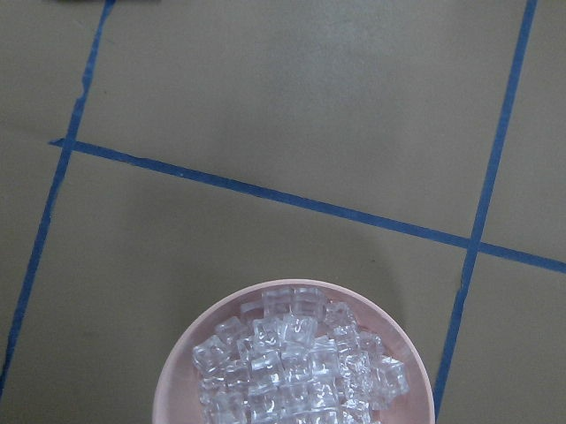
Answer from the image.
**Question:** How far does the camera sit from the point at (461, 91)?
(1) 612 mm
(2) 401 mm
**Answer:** (2) 401 mm

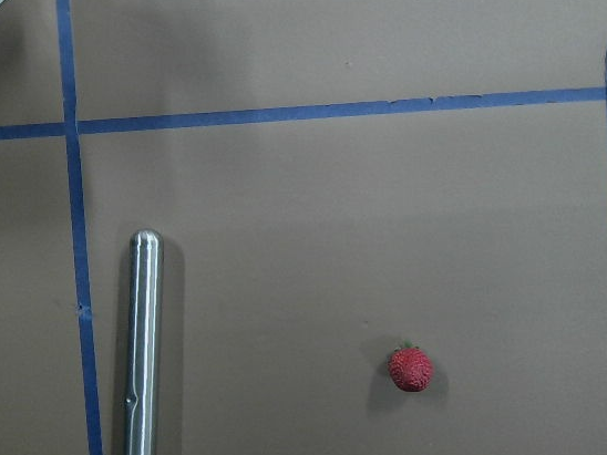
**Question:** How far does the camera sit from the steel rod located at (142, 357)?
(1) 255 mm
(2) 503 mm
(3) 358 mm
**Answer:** (3) 358 mm

